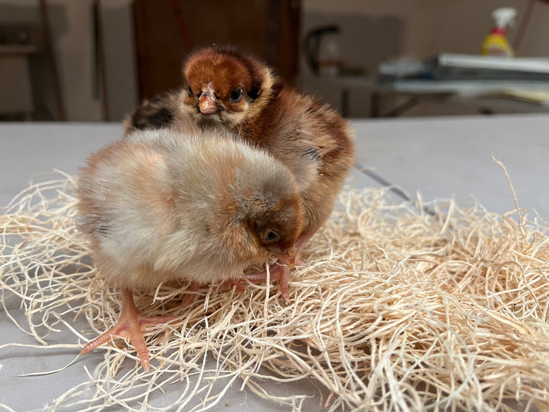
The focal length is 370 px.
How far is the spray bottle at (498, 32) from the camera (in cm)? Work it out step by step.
Endpoints: (502, 7), (501, 56)
Actual size ≈ 11.7 cm
Size in pixels = sqrt((502 - 501)^2 + (56 - 7)^2) = 49 px
Depth = focal length * actual size / size in pixels = 370 * 11.7 / 49 = 88.3 cm
